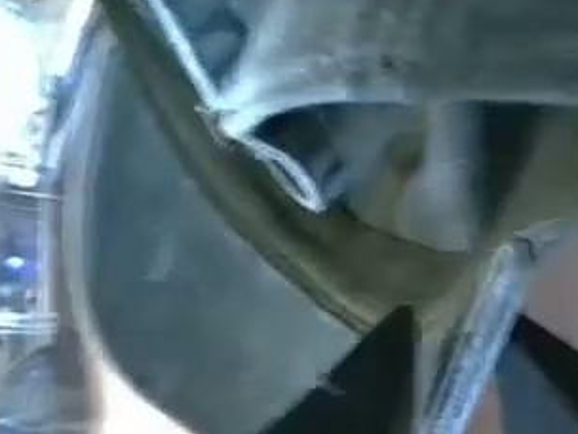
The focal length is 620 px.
Can you estimate how far the spot at (386,4) is from the spot at (489,326) (millimetres)? Just the number. Answer: 52
I'd like the distance from the camera to the spot at (571,275). Measure in millimetres. Just the number. Answer: 118
Camera distance of the spot at (466,6) (millimetres)? Just the number. Answer: 92
